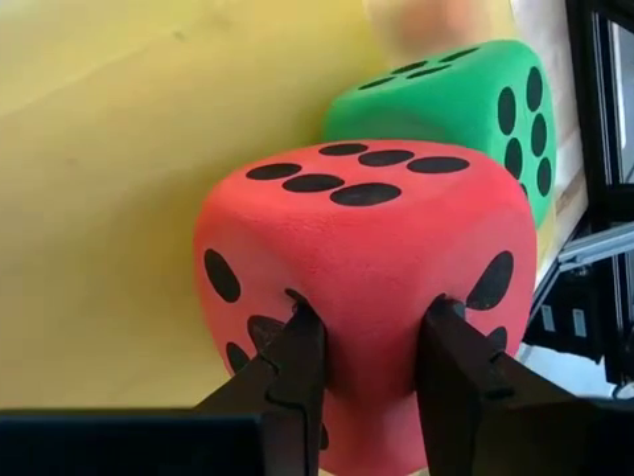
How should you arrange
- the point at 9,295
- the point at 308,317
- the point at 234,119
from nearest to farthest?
the point at 308,317, the point at 9,295, the point at 234,119

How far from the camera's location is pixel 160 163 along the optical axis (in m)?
0.152

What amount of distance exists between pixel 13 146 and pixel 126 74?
4.1 cm

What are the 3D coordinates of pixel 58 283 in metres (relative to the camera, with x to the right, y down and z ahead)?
(-0.080, 0.014, 0.133)

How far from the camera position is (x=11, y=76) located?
0.122 metres

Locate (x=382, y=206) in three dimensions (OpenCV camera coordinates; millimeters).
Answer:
(14, -7, 92)

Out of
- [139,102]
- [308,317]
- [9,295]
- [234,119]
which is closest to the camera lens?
[308,317]

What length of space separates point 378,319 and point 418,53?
0.188 m

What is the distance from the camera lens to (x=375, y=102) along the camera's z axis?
158 millimetres

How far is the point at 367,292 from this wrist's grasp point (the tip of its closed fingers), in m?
0.026

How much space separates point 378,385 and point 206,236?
0.059 metres

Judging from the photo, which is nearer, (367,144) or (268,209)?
(268,209)

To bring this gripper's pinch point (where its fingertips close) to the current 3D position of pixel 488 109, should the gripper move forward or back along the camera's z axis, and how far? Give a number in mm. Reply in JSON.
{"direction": "forward", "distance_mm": 32}

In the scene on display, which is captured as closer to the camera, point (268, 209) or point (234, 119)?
point (268, 209)

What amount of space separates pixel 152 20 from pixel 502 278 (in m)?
0.140

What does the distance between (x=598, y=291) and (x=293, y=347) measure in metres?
0.581

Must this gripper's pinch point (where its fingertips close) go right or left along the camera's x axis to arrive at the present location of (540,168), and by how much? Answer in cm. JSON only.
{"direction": "right", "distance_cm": 8.3}

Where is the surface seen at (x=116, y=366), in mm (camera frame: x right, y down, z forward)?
(-68, 44, 146)

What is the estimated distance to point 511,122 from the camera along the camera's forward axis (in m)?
0.153

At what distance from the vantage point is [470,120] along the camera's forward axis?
0.140 m

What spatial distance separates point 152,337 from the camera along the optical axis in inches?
6.06

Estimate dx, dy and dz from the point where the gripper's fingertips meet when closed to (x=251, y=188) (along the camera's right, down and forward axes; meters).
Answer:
(-0.029, -0.033, 0.005)

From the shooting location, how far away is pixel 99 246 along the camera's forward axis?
0.460 ft

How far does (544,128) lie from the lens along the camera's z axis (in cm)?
17.9

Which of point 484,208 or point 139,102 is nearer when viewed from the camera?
point 484,208

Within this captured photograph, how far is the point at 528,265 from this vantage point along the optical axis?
0.121 metres
